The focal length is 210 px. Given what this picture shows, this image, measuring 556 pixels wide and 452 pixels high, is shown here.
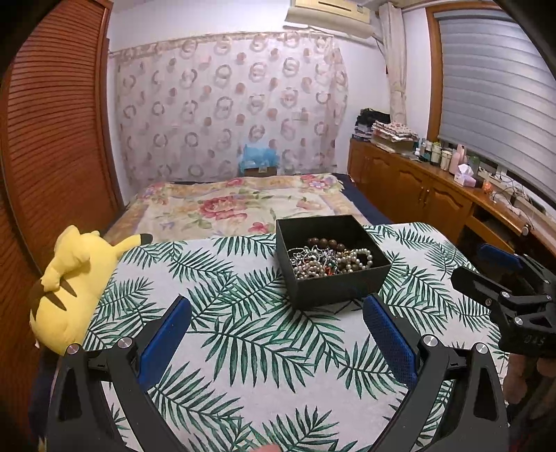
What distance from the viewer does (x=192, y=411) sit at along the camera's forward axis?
14.3cm

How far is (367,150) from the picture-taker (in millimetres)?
1825

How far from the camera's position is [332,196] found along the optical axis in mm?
1258

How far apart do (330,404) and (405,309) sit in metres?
0.167

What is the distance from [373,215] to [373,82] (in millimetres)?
1739

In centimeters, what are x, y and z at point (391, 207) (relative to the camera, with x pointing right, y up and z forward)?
(95.8, 24.3, 161.5)

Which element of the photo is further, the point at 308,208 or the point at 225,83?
the point at 225,83

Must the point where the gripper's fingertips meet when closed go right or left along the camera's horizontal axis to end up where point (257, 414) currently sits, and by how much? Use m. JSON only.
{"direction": "left", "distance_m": 0.019}

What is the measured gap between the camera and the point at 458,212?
0.946 meters

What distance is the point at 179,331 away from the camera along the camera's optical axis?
9.2 cm

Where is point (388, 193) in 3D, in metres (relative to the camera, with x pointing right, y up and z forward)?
(0.942, 0.366, 1.634)

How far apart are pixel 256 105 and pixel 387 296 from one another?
2013 millimetres

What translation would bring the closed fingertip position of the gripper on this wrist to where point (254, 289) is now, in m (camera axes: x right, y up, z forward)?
(-0.032, -0.037, 0.154)

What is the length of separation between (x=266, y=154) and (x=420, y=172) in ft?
4.596

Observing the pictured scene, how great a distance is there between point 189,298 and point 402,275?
0.325 m

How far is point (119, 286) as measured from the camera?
26.6 cm

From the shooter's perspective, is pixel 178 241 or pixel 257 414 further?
pixel 178 241

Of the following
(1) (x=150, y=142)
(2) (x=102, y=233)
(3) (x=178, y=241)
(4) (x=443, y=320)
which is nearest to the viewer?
(4) (x=443, y=320)

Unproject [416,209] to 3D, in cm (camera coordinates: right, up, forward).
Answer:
(101.2, 19.6, 132.8)

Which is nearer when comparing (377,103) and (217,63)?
(217,63)

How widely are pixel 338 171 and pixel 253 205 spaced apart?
1.511 metres

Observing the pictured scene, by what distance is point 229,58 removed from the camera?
141.4 centimetres

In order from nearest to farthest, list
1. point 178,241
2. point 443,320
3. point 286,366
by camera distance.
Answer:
point 286,366
point 443,320
point 178,241

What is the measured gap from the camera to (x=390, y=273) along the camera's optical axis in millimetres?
309

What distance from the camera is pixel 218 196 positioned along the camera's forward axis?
1227 millimetres

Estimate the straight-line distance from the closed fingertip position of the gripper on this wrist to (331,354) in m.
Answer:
0.134

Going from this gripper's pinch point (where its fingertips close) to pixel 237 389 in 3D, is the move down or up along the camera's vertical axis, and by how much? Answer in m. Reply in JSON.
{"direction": "down", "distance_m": 0.117}
